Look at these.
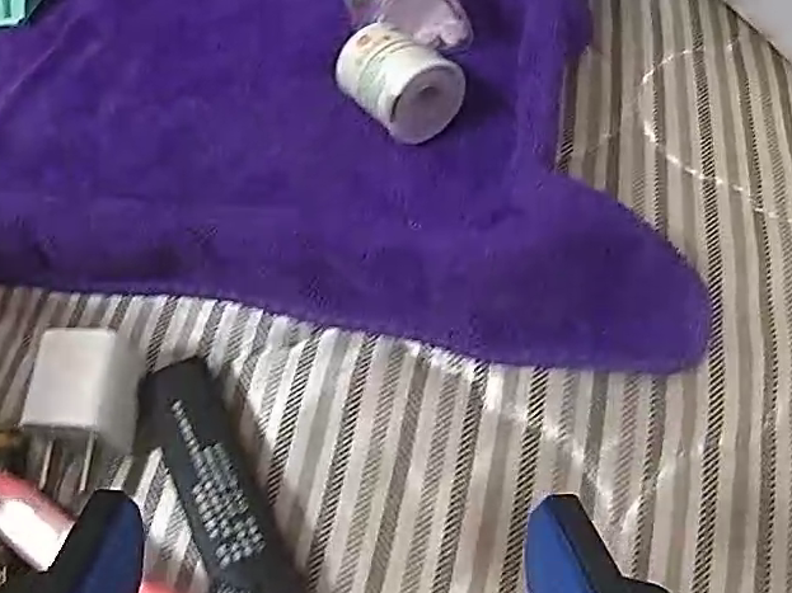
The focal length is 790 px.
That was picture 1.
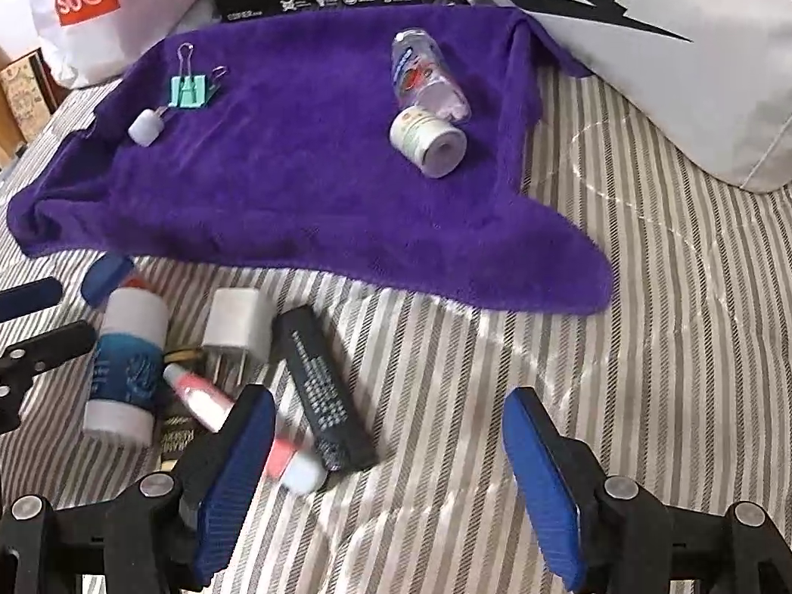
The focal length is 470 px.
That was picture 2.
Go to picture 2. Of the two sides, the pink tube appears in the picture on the left.
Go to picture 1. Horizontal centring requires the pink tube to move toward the right.
